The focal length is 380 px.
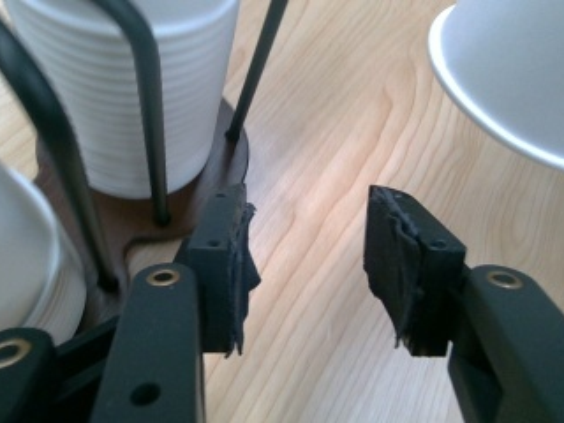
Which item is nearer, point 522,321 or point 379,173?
point 522,321

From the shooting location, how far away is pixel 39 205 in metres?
0.117

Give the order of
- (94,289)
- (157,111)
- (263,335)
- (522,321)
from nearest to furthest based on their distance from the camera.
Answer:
(522,321)
(157,111)
(94,289)
(263,335)

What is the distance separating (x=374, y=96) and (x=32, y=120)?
0.247 m

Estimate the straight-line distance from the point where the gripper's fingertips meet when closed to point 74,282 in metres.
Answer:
0.090

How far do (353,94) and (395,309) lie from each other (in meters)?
0.215

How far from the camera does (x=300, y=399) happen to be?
0.174 meters

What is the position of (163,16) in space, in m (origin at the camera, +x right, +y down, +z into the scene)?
(-0.032, -0.053, 0.102)

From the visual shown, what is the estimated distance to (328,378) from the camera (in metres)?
0.182

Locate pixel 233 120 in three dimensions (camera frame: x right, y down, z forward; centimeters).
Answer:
(-2.6, -4.8, 20.2)

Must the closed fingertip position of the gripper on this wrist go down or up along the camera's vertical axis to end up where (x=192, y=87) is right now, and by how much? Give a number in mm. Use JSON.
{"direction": "up", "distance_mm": 51}

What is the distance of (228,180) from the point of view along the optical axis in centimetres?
20.3

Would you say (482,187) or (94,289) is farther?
(482,187)

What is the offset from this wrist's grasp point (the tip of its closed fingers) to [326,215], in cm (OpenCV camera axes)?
(1.9, -0.4, 11.0)

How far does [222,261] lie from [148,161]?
0.242 feet

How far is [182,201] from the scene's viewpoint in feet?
0.619

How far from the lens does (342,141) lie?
252mm

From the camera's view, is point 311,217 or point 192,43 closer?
point 192,43

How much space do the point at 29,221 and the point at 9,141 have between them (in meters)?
0.115

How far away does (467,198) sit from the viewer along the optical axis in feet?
0.852

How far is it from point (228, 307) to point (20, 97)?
56 mm

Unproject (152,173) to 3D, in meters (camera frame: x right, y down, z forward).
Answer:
(-0.048, -0.014, 0.139)

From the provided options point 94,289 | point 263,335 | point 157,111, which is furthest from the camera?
point 263,335

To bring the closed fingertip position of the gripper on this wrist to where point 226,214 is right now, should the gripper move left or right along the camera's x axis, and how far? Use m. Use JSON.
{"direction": "left", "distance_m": 0.019}

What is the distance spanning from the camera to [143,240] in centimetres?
18.0

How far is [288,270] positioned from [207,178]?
0.210 feet

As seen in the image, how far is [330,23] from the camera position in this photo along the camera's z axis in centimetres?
30.4
